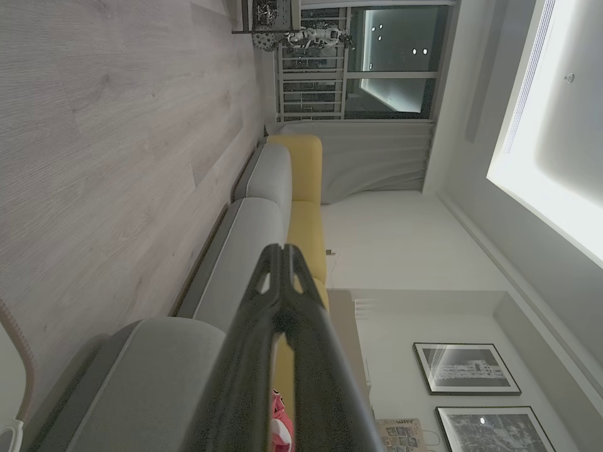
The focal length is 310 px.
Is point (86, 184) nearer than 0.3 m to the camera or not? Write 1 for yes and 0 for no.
0

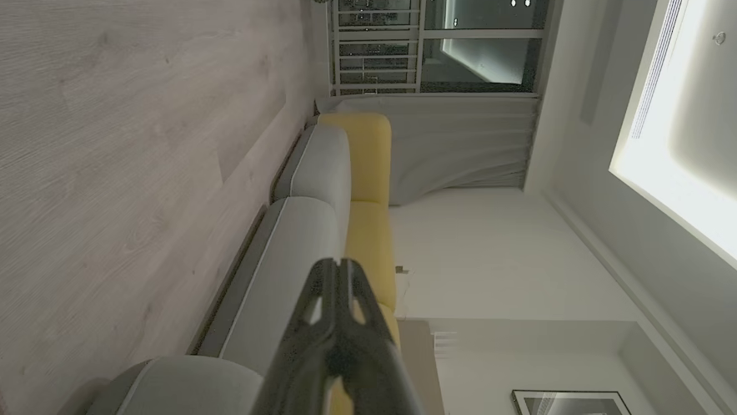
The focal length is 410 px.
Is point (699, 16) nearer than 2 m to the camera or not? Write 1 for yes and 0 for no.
0

